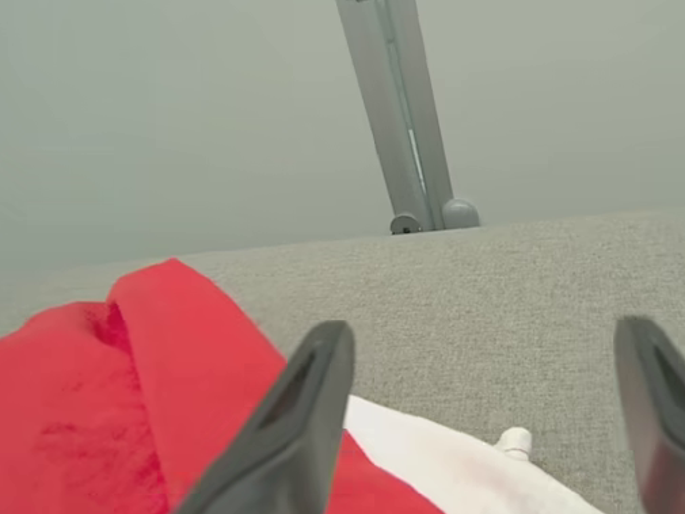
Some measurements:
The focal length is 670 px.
> Estimate how far the surface at [460, 71] lies from the surface at [103, 40] in the physical scene. Use inches.
14.5 in
> distance from camera to the surface at [304, 392]? Use inches.
3.6 in
> Is the surface at [619, 254] less than 9.2 in away from where the picture was taken? (Y/N)
N
> The surface at [170, 88] is how far from the camera? Use inches.
29.6 in
> What's the distance from my viewpoint to the surface at [513, 438]? Use inches.
9.4 in
